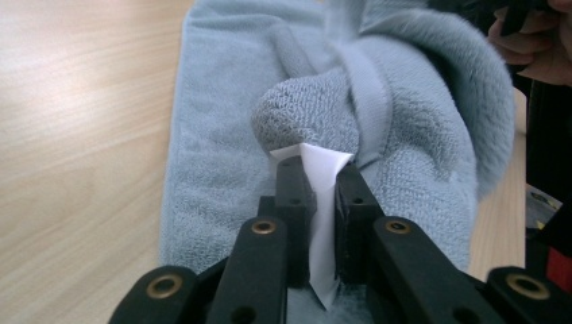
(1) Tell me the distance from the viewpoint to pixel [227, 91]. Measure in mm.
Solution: 254mm
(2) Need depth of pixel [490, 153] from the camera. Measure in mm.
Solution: 136mm
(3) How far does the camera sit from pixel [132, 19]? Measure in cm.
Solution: 30.3cm
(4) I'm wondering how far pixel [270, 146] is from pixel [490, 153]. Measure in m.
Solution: 0.104m
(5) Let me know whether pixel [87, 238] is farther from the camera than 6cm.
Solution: yes
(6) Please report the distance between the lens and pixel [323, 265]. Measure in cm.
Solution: 9.5cm
